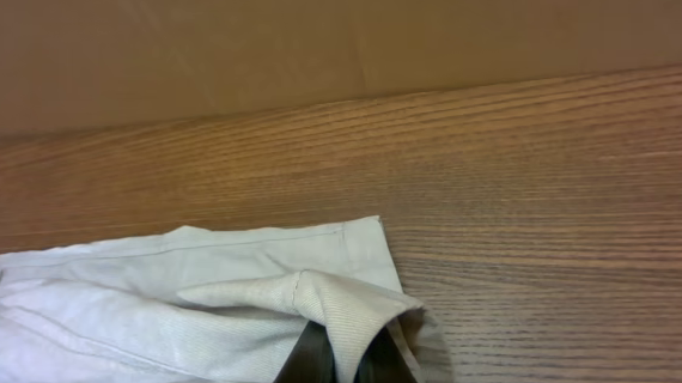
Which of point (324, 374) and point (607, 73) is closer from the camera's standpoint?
point (324, 374)

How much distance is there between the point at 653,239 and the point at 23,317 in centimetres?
43.3

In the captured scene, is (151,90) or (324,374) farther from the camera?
(151,90)

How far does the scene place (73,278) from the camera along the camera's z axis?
30.5 centimetres

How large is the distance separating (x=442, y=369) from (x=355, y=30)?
23.8 cm

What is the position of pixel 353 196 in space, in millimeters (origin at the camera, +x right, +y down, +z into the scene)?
(10, 4, 299)

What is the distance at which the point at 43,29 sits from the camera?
0.990ft

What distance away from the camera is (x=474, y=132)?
306 millimetres

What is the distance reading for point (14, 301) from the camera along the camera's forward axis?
296mm

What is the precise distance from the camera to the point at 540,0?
0.262m

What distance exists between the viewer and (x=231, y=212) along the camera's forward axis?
0.317 metres

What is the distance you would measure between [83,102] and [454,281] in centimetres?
37.4

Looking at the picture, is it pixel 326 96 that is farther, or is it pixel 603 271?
pixel 326 96

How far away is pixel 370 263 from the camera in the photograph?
0.261 meters

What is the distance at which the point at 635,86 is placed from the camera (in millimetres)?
295

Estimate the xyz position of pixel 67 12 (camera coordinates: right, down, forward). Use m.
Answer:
(-0.205, -0.134, 0.288)

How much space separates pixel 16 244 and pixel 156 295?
0.587 feet

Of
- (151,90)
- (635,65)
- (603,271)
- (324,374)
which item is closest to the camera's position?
(324,374)

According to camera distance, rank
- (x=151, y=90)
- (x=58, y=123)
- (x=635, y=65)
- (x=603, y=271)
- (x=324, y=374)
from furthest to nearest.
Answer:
1. (x=58, y=123)
2. (x=151, y=90)
3. (x=635, y=65)
4. (x=603, y=271)
5. (x=324, y=374)

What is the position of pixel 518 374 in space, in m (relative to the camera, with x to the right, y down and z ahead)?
(0.099, 0.101, 0.214)

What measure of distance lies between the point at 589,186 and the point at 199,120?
1.119 ft

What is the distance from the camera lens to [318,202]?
30.4cm
